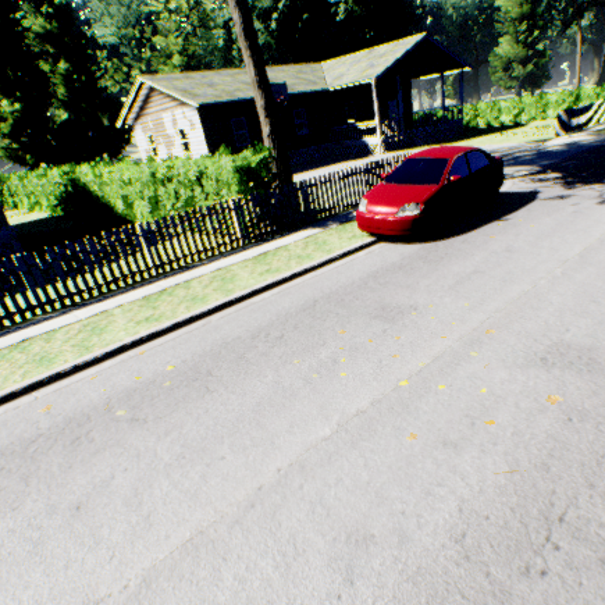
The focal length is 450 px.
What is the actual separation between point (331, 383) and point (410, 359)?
1.05 metres

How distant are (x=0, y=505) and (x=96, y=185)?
758 inches

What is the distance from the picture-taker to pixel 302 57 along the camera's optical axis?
47.3m

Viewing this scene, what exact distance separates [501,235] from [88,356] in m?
8.29

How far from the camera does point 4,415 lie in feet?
20.3

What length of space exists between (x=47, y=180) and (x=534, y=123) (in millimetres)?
34277

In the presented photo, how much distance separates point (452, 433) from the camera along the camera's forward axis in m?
4.01

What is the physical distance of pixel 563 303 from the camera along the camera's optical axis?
19.7ft

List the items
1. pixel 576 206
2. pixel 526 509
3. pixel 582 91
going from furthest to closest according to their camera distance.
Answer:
pixel 582 91, pixel 576 206, pixel 526 509

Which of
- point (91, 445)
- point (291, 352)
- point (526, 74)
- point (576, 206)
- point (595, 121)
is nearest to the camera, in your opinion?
point (91, 445)

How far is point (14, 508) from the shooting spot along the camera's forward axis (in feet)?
14.2

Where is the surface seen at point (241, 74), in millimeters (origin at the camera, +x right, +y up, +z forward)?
(-4045, 15749, 33701)

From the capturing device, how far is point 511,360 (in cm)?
494

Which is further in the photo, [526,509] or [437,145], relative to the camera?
[437,145]

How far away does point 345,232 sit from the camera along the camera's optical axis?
38.6 feet

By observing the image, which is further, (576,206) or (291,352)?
(576,206)

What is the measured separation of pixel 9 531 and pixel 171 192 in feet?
42.2

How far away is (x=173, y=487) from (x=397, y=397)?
2.42m

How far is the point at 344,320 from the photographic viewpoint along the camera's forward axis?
272 inches

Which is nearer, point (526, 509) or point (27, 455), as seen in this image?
point (526, 509)

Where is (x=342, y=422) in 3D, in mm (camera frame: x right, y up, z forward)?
(432, -1259, 4523)

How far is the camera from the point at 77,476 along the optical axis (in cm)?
460

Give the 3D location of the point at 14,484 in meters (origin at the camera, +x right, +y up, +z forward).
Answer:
(-2.91, -1.88, 4.69)
